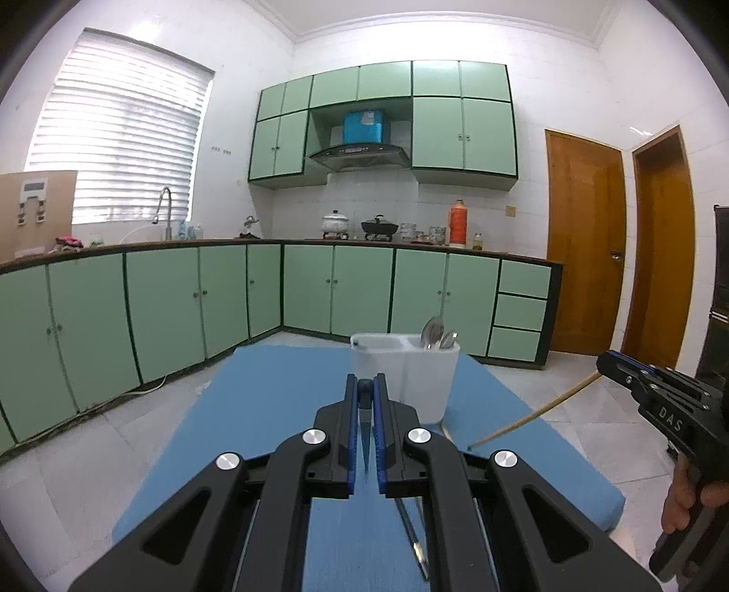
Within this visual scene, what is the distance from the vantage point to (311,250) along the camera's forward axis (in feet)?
6.939

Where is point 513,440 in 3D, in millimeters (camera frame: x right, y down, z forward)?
(223, 194, 341)

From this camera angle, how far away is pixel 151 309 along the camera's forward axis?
1.133 metres

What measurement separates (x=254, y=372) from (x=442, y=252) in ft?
5.132

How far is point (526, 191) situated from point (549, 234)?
0.412 metres

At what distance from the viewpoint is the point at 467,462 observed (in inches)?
2.74

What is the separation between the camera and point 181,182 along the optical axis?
64.13 inches

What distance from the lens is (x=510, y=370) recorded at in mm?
1760

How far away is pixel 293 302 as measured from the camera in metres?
2.266

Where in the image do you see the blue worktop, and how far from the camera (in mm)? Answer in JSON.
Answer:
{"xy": [274, 409], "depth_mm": 402}

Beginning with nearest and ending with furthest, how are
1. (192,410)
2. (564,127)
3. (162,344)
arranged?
(192,410)
(162,344)
(564,127)

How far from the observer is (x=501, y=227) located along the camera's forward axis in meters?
2.086

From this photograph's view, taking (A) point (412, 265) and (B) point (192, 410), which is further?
(A) point (412, 265)

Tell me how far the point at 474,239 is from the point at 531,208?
75.9 centimetres

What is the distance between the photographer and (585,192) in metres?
1.729

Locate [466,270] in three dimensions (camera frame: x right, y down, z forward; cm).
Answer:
(68.0, -26.4, 176.6)

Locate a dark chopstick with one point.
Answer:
[366, 432]

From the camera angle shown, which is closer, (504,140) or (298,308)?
(504,140)

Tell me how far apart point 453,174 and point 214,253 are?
1744mm
